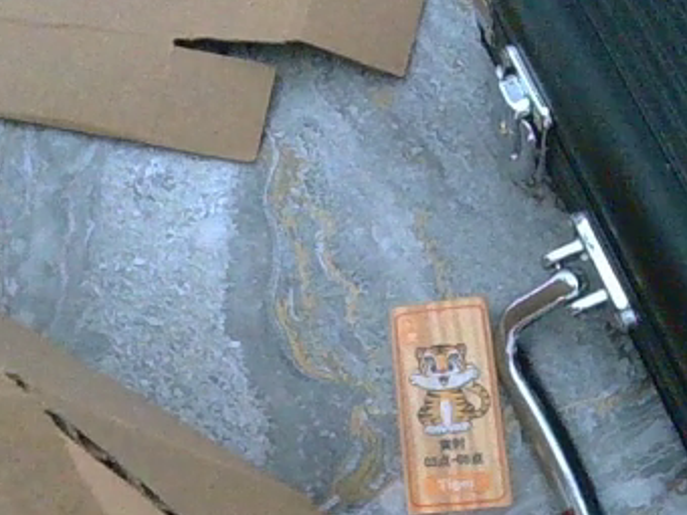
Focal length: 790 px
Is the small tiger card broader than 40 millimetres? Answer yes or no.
no

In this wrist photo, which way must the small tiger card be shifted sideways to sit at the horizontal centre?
left

